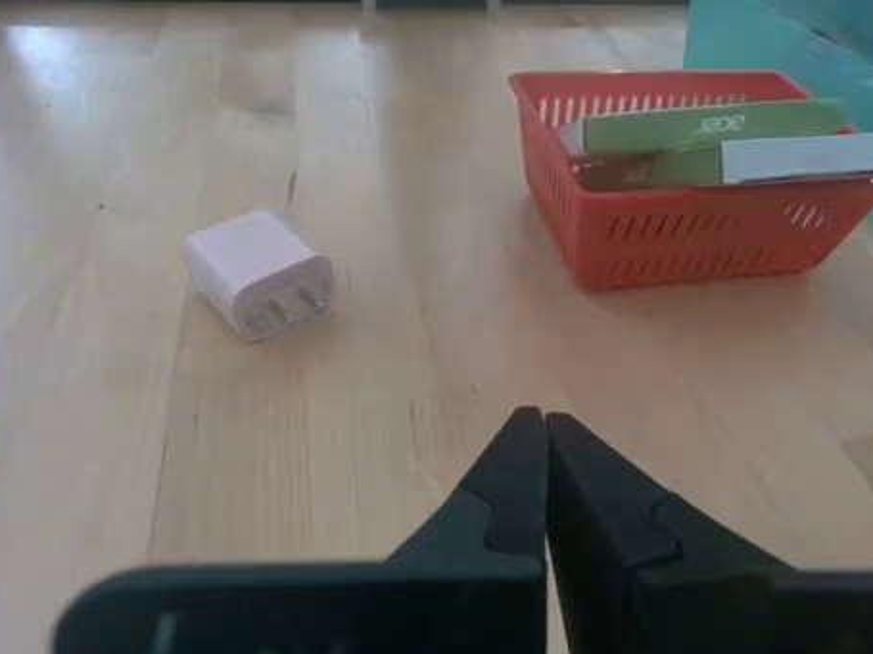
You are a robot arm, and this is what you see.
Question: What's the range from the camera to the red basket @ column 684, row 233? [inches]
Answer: The depth is 9.9 in.

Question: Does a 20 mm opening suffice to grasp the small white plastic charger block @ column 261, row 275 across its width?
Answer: Nope

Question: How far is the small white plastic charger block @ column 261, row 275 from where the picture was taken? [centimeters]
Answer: About 22.6 cm from the camera.

